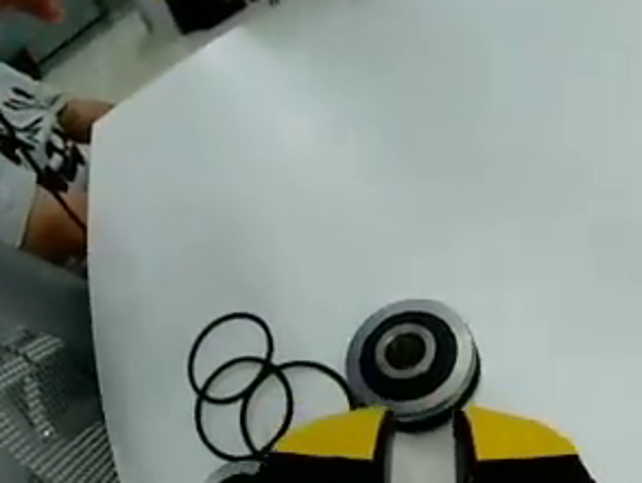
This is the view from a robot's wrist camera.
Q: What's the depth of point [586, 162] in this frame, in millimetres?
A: 180 mm
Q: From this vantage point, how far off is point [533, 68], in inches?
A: 9.4 in
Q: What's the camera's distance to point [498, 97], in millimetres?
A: 234 mm
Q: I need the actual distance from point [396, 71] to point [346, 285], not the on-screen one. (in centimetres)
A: 17.1 cm
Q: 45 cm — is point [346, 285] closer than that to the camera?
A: yep
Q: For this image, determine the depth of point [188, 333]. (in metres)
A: 0.212 m
